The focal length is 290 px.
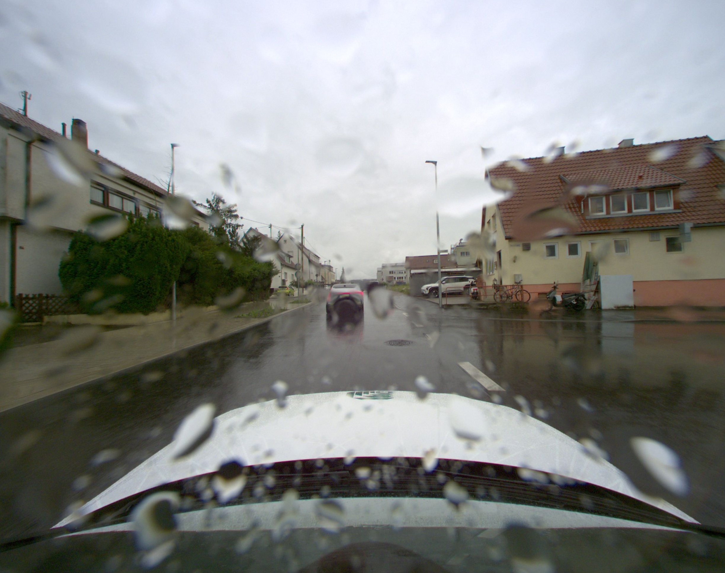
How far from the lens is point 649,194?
1459 centimetres

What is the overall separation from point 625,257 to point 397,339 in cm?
1433

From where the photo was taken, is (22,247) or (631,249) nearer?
(22,247)

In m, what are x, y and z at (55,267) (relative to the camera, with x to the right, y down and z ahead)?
(-12.33, -0.75, 11.64)

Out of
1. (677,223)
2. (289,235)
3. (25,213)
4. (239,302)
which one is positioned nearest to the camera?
(25,213)

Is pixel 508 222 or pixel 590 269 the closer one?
pixel 590 269

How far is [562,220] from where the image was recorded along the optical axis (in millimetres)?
15281

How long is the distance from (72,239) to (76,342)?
4.73 m

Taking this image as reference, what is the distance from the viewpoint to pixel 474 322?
17.3 metres

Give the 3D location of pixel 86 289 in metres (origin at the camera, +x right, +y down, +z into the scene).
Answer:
(-10.12, 0.12, 10.65)

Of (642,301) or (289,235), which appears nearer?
(642,301)

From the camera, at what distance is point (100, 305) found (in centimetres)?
1083

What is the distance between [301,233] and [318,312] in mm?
26462

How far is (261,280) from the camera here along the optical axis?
904 inches

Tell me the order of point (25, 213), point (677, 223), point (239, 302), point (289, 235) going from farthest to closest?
point (289, 235)
point (239, 302)
point (677, 223)
point (25, 213)

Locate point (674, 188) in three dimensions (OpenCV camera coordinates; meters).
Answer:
(15.84, -4.92, 14.33)

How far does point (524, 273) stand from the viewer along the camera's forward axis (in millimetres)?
15470

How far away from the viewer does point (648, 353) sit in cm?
1403

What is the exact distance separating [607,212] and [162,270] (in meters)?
21.6

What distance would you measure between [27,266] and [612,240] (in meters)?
25.4

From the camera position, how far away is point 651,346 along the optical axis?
1403cm

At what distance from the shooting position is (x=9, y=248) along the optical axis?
10.2 meters

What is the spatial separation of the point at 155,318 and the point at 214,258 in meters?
4.68
